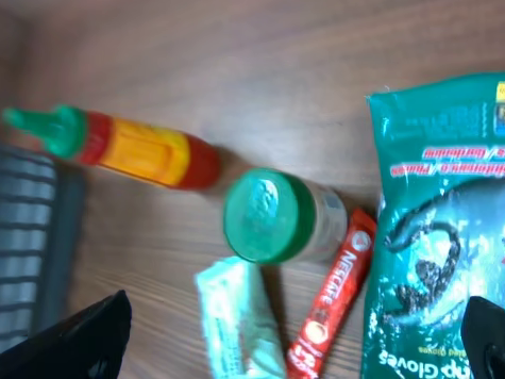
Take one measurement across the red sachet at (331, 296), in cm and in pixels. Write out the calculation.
Real size ≈ 2.6 cm
Endpoints: (320, 291), (351, 305)
Size in the image = √((351 - 320)² + (305 - 291)²) = 34 px
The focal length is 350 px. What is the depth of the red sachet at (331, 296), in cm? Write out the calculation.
Distance = focal length · real size / size in the image = 350 · 2.6 / 34 = 26.8 cm
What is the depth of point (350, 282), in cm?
27.0
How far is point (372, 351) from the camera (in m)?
0.229
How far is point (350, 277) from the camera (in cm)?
27.0
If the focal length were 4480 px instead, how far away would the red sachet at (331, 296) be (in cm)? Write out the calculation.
Distance = focal length · real size / size in the image = 4480 · 2.6 / 34 = 342.6 cm
